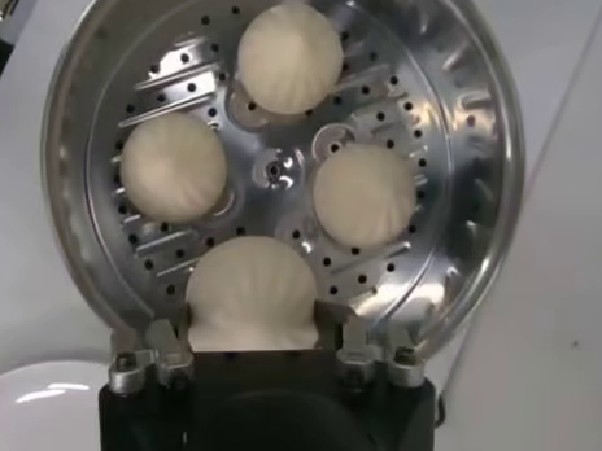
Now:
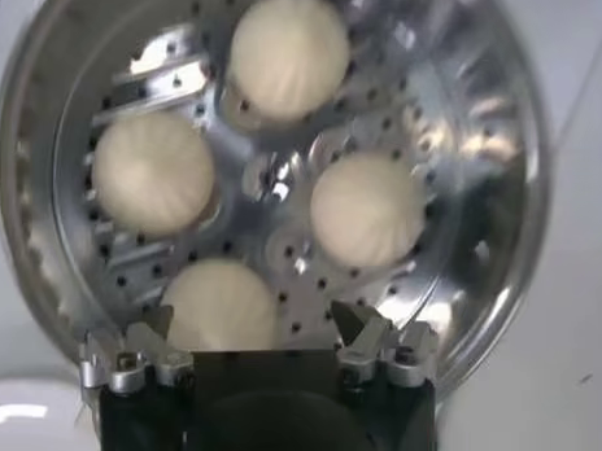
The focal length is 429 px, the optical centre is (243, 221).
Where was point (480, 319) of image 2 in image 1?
[467, 286]
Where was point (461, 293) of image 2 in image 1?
[453, 267]
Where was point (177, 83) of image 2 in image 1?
[191, 89]
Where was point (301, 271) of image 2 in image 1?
[308, 251]
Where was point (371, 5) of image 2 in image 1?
[360, 13]
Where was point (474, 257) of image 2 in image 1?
[464, 234]
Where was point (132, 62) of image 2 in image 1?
[151, 73]
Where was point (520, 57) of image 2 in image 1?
[494, 52]
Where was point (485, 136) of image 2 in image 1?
[470, 124]
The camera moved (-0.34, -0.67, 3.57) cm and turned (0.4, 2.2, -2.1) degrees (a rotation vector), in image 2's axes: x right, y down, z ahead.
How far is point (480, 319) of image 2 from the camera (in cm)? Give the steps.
Same point in image 1: (467, 286)
Lens distortion: small
With the camera's turn undone = (467, 286) rotated by (-0.4, -2.2, 2.1) degrees = (444, 296)
Shift in x = 444 - 480 = -36 px
Pixels from centre = 444 - 243 = 201 px
Depth = (focal length * move right - pixels from centre * move ahead) / shift = (429 * (-0.34) - 201 * 3.57) / (-36) = (-145.86 - 717.57) / (-36) = -863.43 / (-36) = 24.0 cm
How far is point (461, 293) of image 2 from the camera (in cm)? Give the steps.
Same point in image 1: (453, 267)
Lens distortion: small
With the camera's turn undone = (453, 267) rotated by (-0.4, -2.2, 2.1) degrees = (431, 276)
Shift in x = 431 - 461 = -30 px
Pixels from centre = 431 - 243 = 188 px
Depth = (focal length * move right - pixels from centre * move ahead) / shift = (429 * (-0.34) - 188 * 3.57) / (-30) = (-145.86 - 671.16) / (-30) = -817.02 / (-30) = 27.2 cm
